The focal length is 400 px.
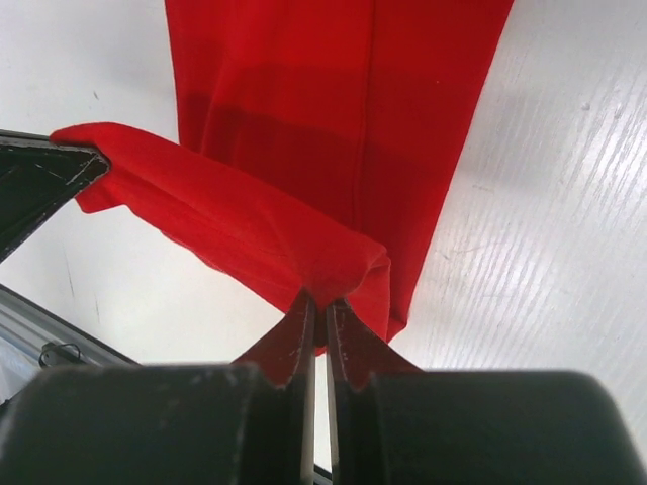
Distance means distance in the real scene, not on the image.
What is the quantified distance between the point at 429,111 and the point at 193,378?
7.60 inches

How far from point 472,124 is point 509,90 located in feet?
0.071

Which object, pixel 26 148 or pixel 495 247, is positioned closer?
pixel 26 148

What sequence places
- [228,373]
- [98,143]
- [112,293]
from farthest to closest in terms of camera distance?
[112,293], [98,143], [228,373]

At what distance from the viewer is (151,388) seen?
0.031 m

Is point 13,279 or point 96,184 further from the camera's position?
point 13,279

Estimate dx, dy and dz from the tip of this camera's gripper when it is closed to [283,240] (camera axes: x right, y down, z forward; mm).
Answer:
(-15, -20, 8)

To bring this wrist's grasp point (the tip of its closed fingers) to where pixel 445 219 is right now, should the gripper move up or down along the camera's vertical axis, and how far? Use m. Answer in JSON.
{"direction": "up", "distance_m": 0.033}

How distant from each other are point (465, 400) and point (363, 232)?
7.99 inches

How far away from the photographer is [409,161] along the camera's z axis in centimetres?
20.7

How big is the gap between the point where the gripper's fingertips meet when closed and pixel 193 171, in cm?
8.5

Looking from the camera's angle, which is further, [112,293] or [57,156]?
[112,293]

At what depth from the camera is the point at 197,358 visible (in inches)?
14.33

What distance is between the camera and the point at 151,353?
1.307 ft

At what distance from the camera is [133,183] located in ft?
0.656

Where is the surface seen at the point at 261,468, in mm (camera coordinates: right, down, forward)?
(-7, 23, 40)

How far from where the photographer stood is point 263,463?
4.1cm

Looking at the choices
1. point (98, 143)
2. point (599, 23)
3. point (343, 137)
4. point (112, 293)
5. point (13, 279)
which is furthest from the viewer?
point (13, 279)

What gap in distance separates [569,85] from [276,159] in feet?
0.517

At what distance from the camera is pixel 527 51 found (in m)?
0.175

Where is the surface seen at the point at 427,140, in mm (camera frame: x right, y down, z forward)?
(53, -55, 200)

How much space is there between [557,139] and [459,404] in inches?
7.60

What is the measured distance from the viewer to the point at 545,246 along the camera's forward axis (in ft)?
0.644

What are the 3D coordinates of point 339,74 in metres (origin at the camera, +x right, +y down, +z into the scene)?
(0.008, -0.094, 0.208)

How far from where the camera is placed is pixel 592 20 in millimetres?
163

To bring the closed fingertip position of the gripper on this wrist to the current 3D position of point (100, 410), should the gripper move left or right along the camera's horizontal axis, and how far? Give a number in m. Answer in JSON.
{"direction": "left", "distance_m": 0.016}

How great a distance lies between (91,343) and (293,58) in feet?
1.350
